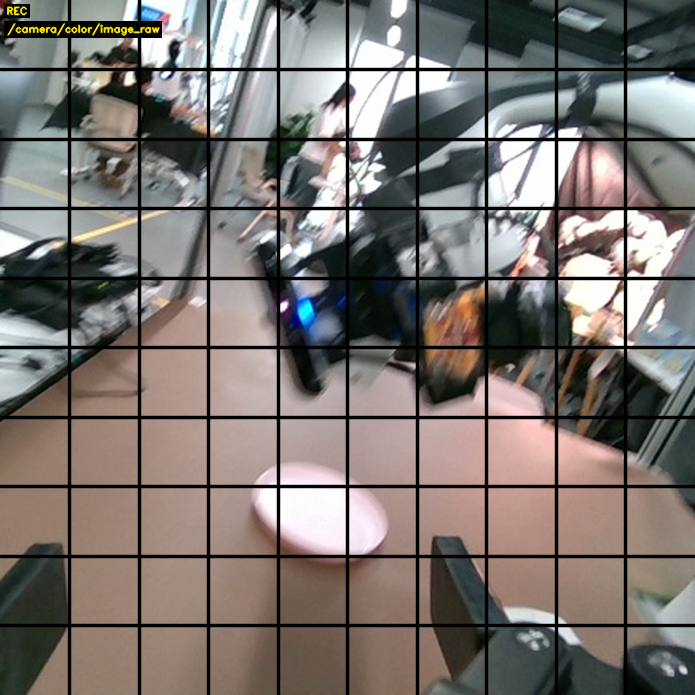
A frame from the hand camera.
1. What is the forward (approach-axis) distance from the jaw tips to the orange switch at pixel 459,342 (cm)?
32.0 centimeters
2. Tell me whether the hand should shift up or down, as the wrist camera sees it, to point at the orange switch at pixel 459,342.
Up
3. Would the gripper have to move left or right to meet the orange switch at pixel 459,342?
Right
